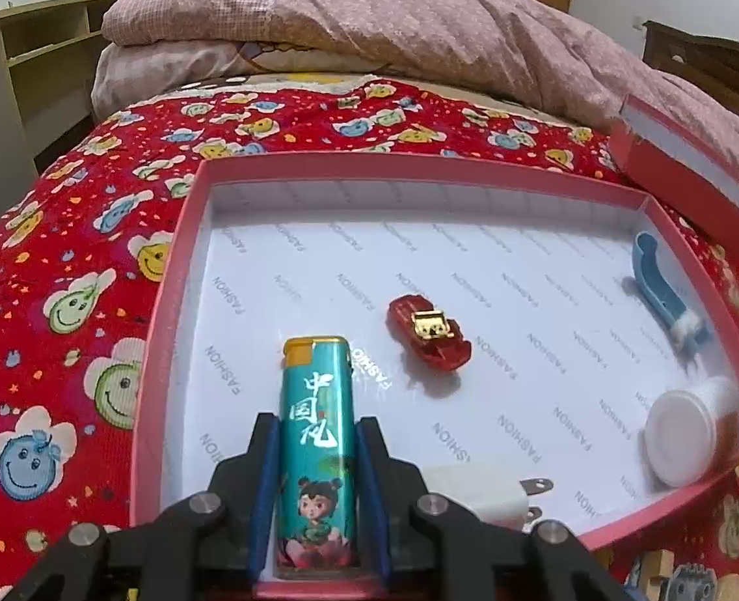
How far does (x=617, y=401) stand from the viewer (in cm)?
15.3

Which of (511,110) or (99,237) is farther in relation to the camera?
(511,110)

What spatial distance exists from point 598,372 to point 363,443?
0.400 feet

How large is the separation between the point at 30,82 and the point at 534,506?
170.9cm

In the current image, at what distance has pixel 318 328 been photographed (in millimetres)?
153

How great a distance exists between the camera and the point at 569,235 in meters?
0.223

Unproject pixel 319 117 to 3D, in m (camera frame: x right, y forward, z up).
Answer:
(-0.041, 0.341, 0.170)

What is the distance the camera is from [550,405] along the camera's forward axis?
147mm

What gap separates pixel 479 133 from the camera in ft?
1.206

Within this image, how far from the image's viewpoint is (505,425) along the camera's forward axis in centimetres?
13.9

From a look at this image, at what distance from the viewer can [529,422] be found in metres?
0.141

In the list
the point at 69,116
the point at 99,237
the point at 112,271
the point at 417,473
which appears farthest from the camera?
the point at 69,116

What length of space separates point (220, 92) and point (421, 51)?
336 mm

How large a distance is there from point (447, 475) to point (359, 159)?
144 millimetres

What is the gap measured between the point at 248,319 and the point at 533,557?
0.128 m

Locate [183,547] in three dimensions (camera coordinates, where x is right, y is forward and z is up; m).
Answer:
(-0.033, 0.058, -0.046)

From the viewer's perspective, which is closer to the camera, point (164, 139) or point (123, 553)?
point (123, 553)

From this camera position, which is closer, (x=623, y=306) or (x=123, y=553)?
(x=123, y=553)

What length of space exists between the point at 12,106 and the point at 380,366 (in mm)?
1225

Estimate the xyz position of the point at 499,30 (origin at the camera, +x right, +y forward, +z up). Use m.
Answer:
(0.247, 0.564, 0.476)

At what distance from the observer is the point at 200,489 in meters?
0.106

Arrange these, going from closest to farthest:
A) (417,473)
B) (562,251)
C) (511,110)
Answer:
(417,473) → (562,251) → (511,110)

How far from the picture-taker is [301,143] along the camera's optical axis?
28.9 centimetres
